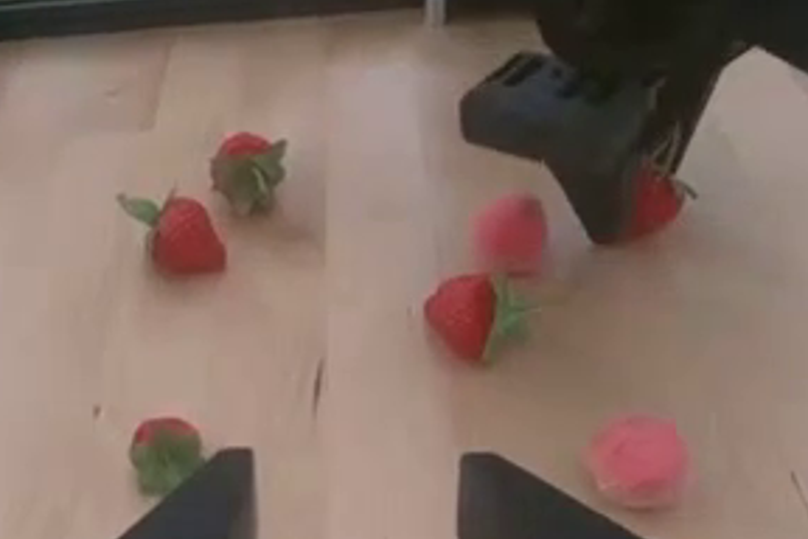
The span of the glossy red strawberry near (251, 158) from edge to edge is 34 mm.
